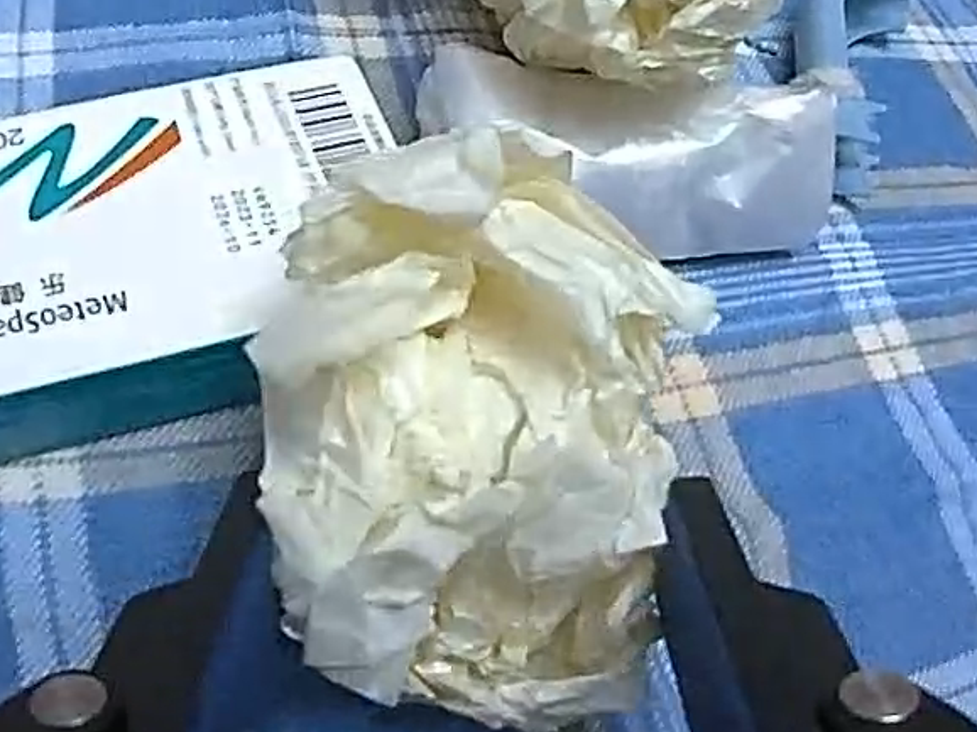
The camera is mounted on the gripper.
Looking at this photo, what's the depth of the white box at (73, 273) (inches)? I'd estimate 5.4 inches.
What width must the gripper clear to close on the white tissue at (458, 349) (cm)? roughly 4.6 centimetres
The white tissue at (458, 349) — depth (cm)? That's 11.3 centimetres.
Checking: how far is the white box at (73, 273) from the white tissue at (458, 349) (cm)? Approximately 6.1 centimetres.
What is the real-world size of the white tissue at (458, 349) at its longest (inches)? It comes to about 2.6 inches.
